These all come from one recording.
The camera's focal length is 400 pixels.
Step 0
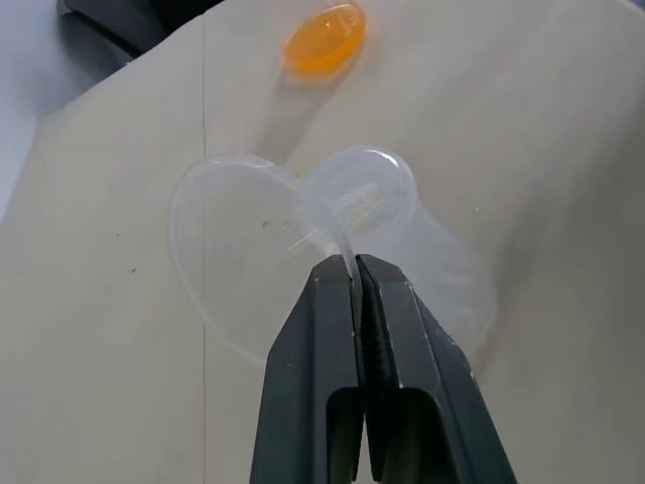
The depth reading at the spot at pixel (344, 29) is 412 millimetres.
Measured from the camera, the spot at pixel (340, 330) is 65 millimetres away.
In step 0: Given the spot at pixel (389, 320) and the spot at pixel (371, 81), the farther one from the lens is the spot at pixel (371, 81).
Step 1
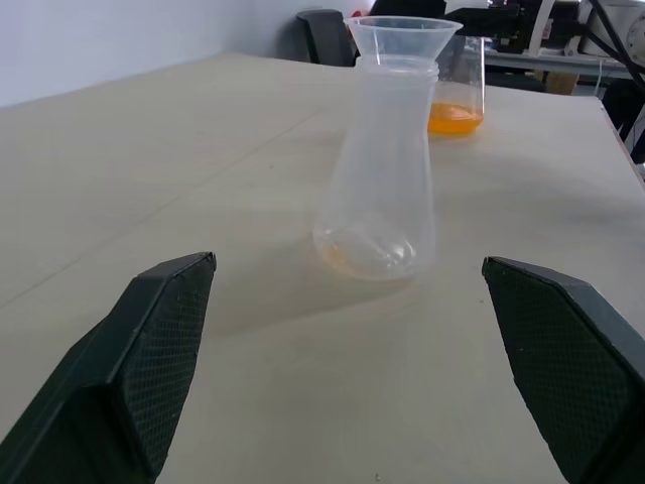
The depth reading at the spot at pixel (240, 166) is 410 millimetres.
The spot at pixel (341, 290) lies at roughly 246 millimetres from the camera.
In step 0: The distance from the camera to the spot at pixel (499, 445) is 55 millimetres.
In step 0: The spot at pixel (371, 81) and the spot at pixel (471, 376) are 375 millimetres apart.
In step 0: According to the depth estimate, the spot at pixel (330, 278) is 76 millimetres from the camera.
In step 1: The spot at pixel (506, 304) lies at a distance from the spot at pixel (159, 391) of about 75 millimetres.
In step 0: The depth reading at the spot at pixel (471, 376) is 61 millimetres.
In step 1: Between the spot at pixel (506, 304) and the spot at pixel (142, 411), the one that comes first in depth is the spot at pixel (142, 411).
